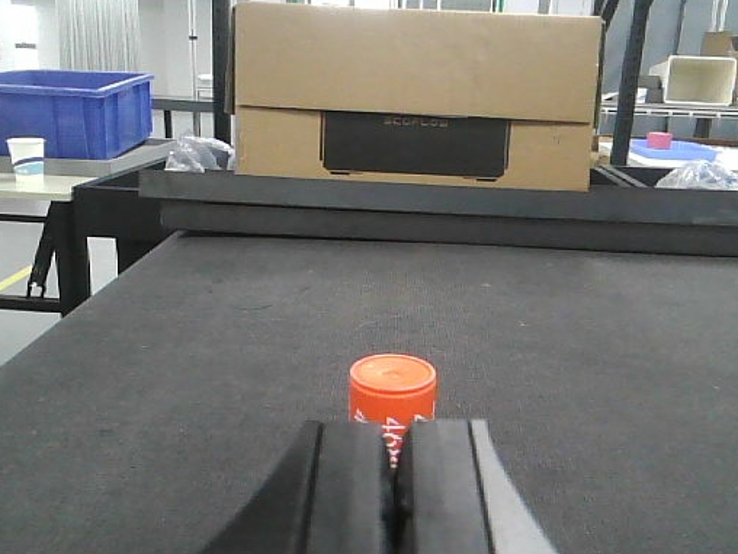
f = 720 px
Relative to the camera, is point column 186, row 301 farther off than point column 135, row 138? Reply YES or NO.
NO

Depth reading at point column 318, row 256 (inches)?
Around 33.5 inches

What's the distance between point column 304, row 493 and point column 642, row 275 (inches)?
Around 31.4 inches

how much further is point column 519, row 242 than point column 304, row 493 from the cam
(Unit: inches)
Around 32.6 inches

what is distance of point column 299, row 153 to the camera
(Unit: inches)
Around 35.8 inches

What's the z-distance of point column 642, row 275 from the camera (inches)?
Around 32.2 inches

